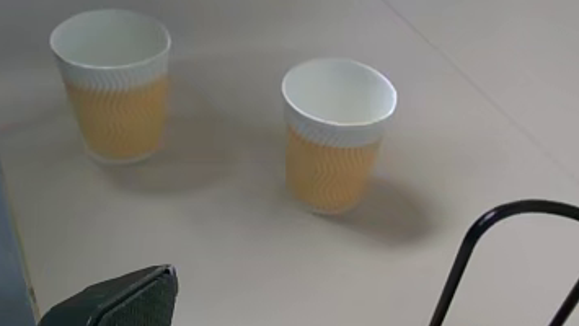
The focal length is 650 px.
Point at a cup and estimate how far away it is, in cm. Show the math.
Location: (111, 51)
Endpoints: (110, 10), (110, 162)
Span in pixels = 162 − 10 = 152 px
Actual span ≈ 10.0 cm
Depth = focal length × actual span ÷ span in pixels = 650 × 10.0 ÷ 152 = 42.8 cm
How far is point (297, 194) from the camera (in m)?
0.44
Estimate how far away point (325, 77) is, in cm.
41.3
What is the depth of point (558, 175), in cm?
50.1
